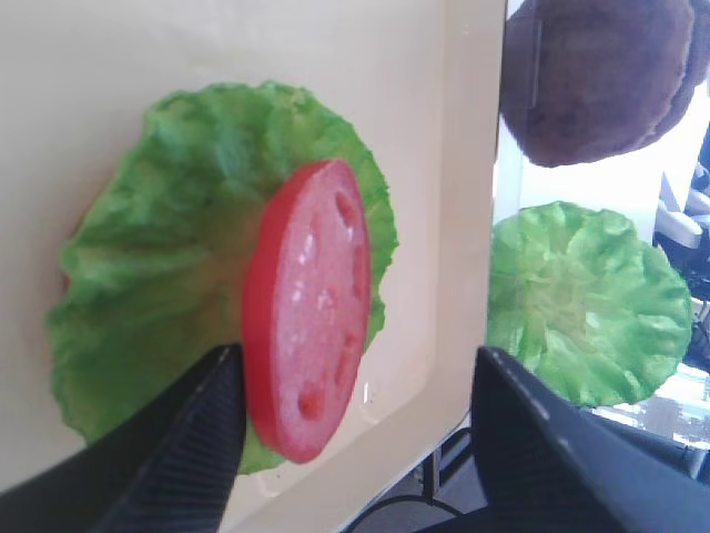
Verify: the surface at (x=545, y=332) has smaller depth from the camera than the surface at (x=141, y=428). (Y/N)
N
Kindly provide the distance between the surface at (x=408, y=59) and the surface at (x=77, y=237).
roughly 161 millimetres
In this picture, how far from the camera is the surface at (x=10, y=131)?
Close to 127 millimetres.
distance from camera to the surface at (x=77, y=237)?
It's 120 millimetres away.
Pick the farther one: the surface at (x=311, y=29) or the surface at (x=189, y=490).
Probably the surface at (x=311, y=29).
